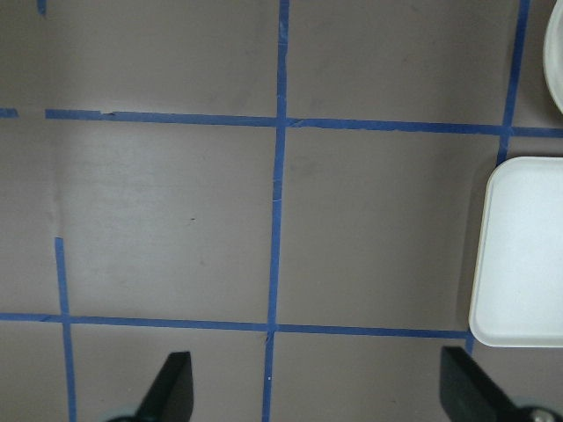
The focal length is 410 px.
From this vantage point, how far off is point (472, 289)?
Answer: It's roughly 47.4 cm from the lens.
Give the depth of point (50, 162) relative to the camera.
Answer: It's about 44.6 cm away.
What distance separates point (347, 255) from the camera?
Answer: Close to 46.6 cm.
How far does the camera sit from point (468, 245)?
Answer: It's 46.2 cm away.
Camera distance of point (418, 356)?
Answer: That's 49.5 cm.
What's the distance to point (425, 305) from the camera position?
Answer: Looks like 48.0 cm.
